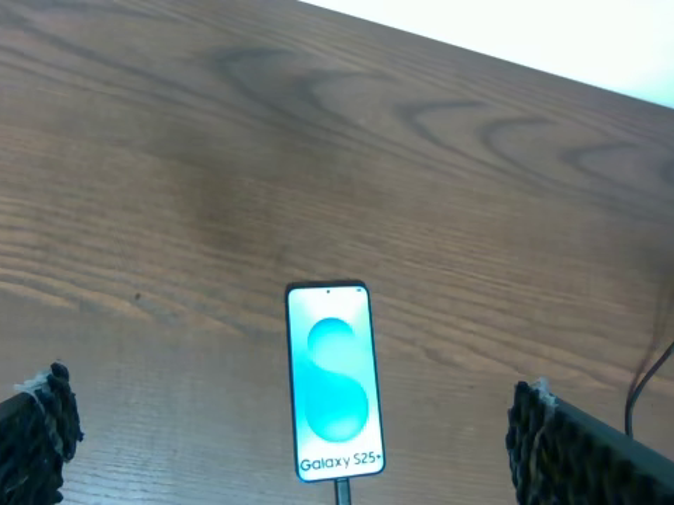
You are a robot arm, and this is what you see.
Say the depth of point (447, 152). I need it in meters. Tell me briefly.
The distance from the camera to point (447, 152) is 0.485m.

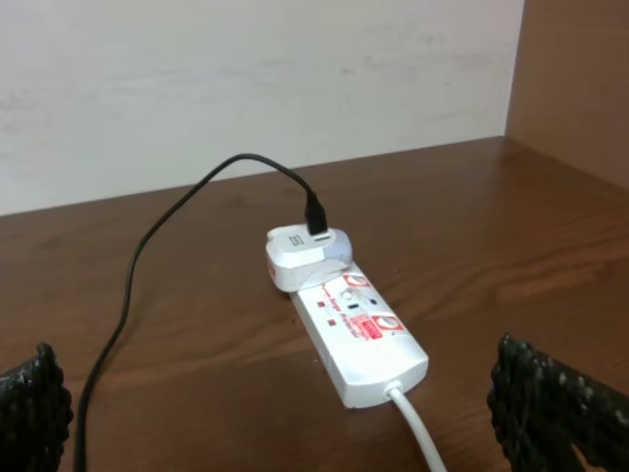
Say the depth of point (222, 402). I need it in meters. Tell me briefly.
The distance from the camera to point (222, 402) is 0.289m.

